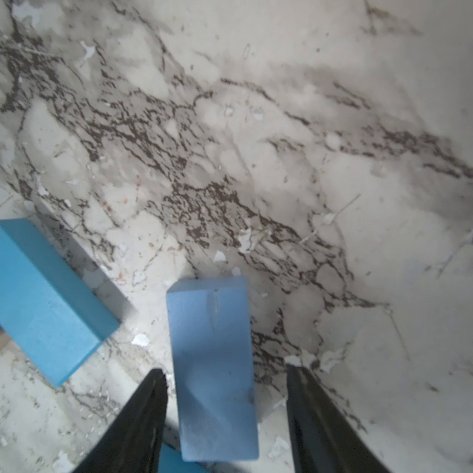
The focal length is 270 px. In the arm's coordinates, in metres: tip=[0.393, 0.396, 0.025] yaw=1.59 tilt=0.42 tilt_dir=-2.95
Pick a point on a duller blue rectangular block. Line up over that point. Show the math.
Duller blue rectangular block: pixel (211, 360)
Spot straight below the gripper: (222, 386)
Gap right in the picture ~ -0.004 m
Gap up in the picture ~ 0.009 m
Picture right, in the arm's axes = (cos(yaw), sin(yaw)) = (cos(1.59), sin(1.59)) = (-0.019, 1.000)
Picture up, in the arm's axes = (-sin(yaw), cos(yaw)) = (-1.000, -0.019)
Move = gap right * picture right + gap up * picture up = -0.004 * (-0.019, 1.000) + 0.009 * (-1.000, -0.019) = (-0.009, -0.004) m
New position = tip + move = (0.393, 0.396) + (-0.009, -0.004) = (0.384, 0.392) m
Distance to move = sqrt((-0.009)**2 + (-0.004)**2) = 0.010 m
Already lined up (within 0.02 m)? 0.010 < 0.02, so yes
